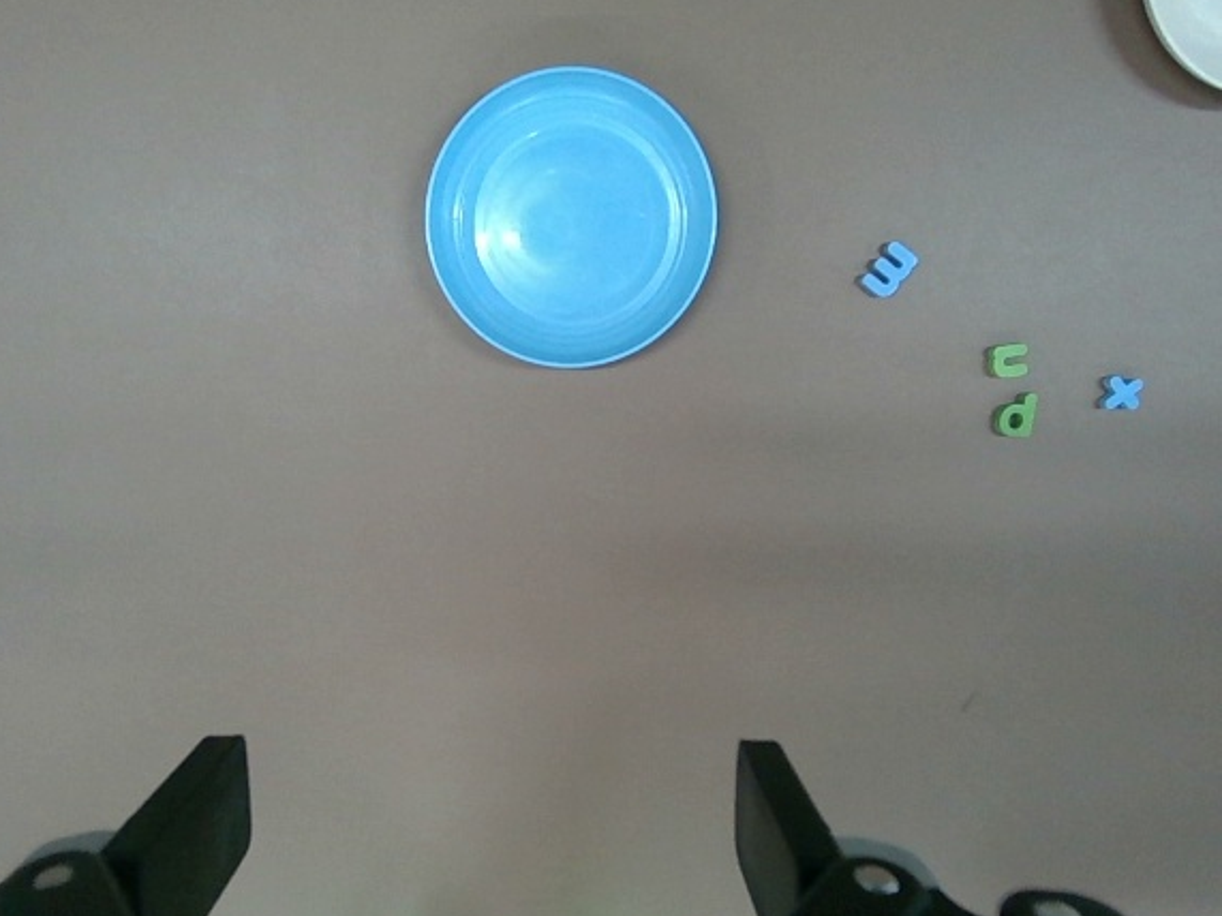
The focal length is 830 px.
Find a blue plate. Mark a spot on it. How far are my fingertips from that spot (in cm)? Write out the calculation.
Where the fingertips would meet: at (491, 787), depth ≈ 16.4 cm
Blue plate: at (574, 219), depth ≈ 58.5 cm
Ahead = object depth - fingertip depth = 58.5 - 16.4 = 42.1 cm
Right of the fingertips ≈ 3.2 cm
Down from the fingertips ≈ -24.2 cm
Distance = √(ahead² + right² + down²) = √(42.1² + 3.2² + (-24.2)²) = 48.7 cm
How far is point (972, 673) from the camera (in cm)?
64.6
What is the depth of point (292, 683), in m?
0.658
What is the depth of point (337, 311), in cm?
60.4
